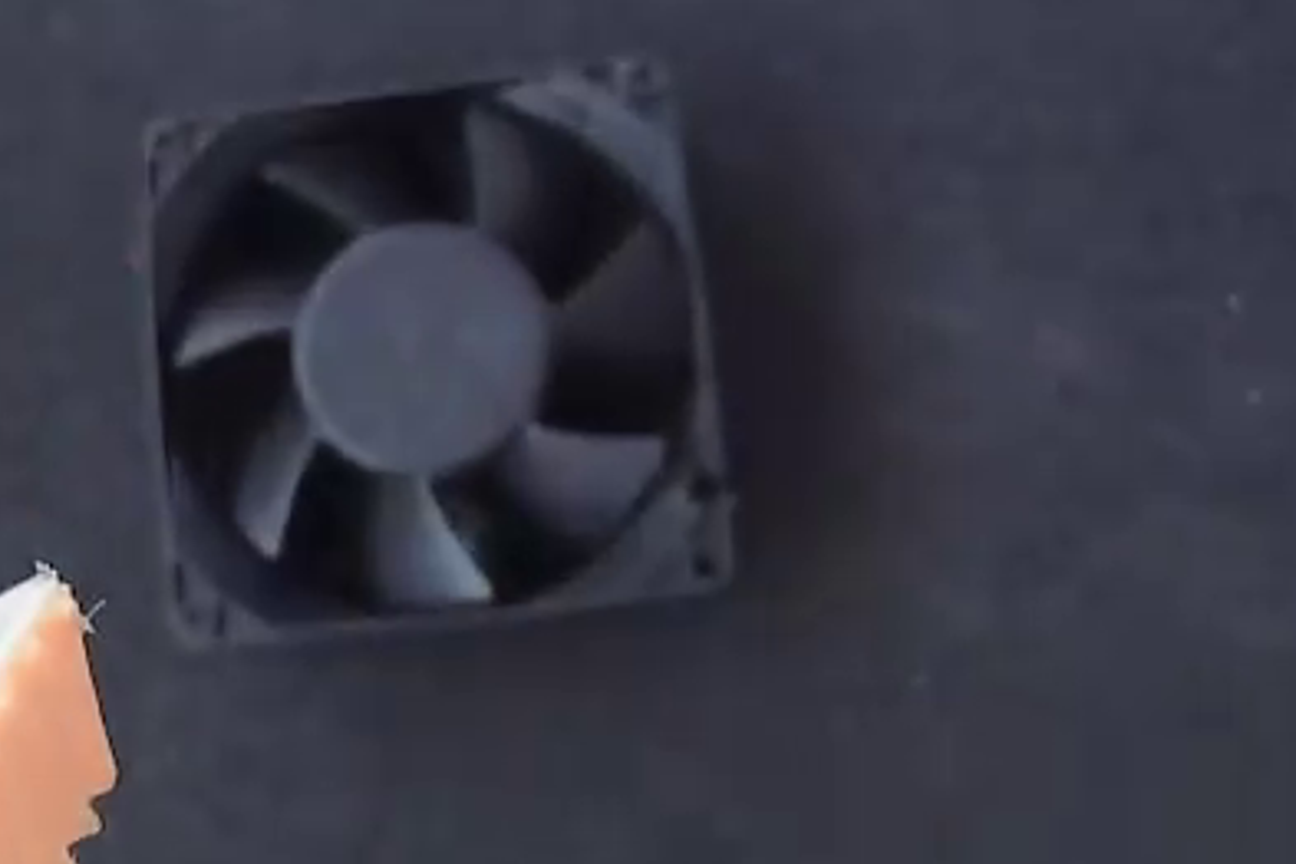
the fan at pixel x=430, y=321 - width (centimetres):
9.1
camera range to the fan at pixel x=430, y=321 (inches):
11.6
